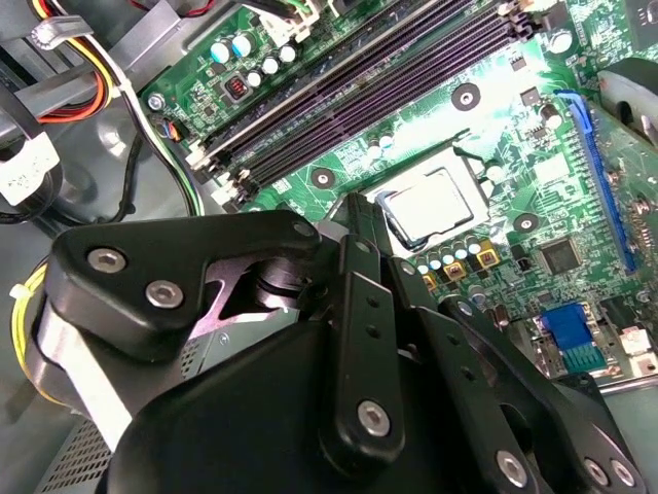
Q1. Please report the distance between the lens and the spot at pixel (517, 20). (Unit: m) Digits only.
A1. 0.14

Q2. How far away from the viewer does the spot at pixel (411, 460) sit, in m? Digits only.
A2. 0.07

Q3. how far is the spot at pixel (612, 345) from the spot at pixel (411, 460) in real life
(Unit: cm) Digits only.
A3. 22

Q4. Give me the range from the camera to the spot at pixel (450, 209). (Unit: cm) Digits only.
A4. 20

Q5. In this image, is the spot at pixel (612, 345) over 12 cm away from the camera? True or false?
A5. True.

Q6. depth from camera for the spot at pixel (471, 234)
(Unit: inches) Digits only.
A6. 8

